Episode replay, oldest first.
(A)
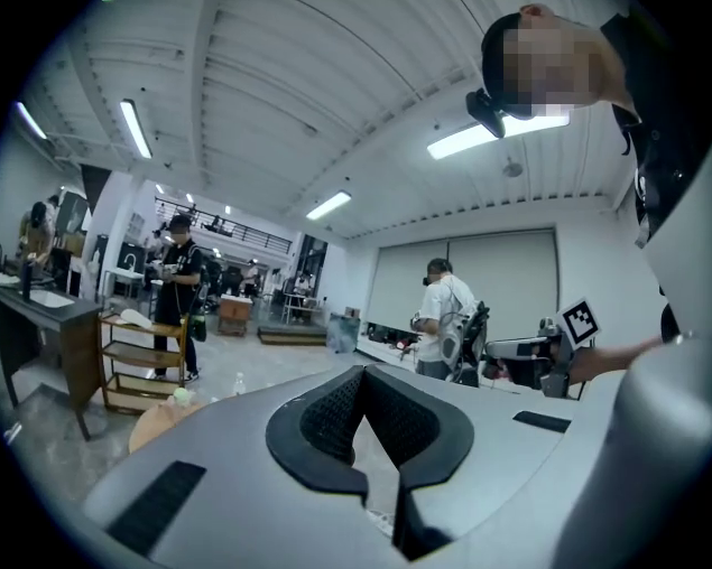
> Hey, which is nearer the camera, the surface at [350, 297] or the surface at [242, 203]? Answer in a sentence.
Of the surface at [350, 297] and the surface at [242, 203], the lower depth value goes to the surface at [242, 203].
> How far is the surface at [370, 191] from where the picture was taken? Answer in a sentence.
Seen from the camera, the surface at [370, 191] lies at a depth of 2.43 m.
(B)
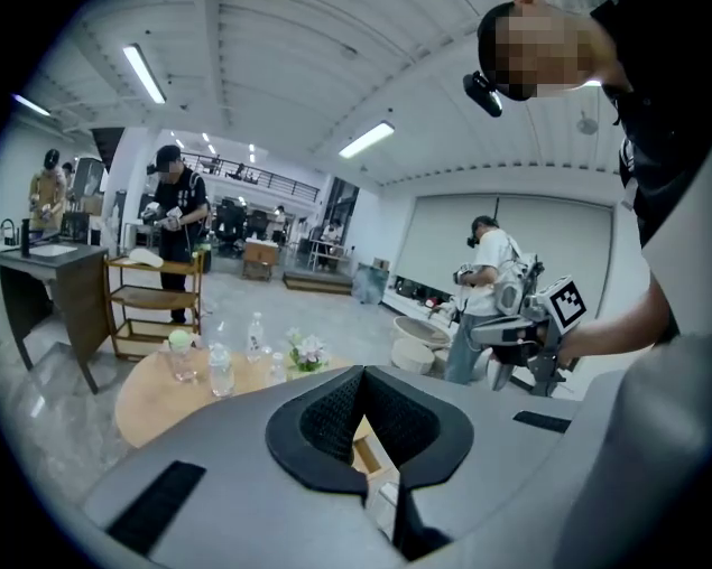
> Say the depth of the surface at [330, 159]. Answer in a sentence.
From the lens, the surface at [330, 159] is about 3.15 m away.
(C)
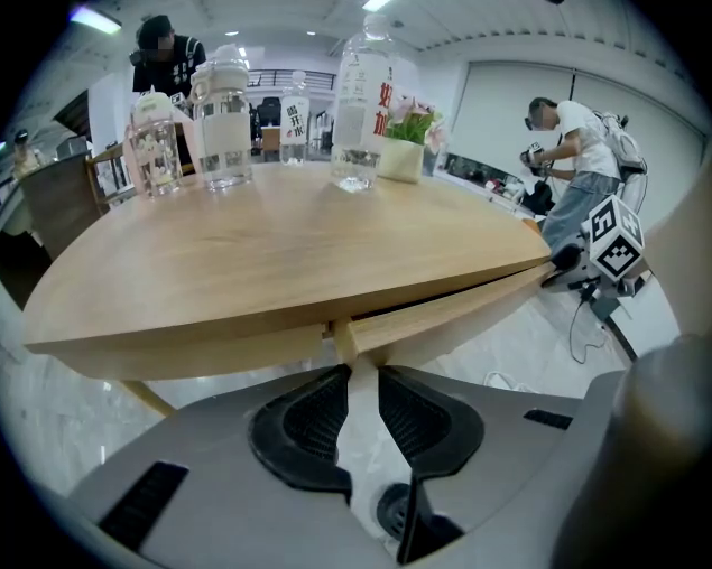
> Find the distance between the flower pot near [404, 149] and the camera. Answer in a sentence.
Judging by eye, the flower pot near [404, 149] is 0.25 m from the camera.
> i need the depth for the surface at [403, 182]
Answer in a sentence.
The distance from the camera to the surface at [403, 182] is 0.28 m.
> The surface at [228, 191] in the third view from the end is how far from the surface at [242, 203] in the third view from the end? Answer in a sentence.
Measured in 3D, the distance from the surface at [242, 203] in the third view from the end to the surface at [228, 191] in the third view from the end is 0.40 m.
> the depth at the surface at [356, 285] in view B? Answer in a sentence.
The distance between the camera and the surface at [356, 285] in view B comes out to 3.67 m.
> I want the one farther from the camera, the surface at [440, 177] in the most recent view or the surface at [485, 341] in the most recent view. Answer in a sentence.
Between the surface at [440, 177] in the most recent view and the surface at [485, 341] in the most recent view, the object deeper in the scene is the surface at [440, 177] in the most recent view.
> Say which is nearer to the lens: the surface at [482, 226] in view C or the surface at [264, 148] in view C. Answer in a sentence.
The nearer to the camera, of the surface at [482, 226] in view C and the surface at [264, 148] in view C, is the surface at [482, 226] in view C.
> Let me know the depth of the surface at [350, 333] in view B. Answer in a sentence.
Judging by eye, the surface at [350, 333] in view B is 2.11 m from the camera.
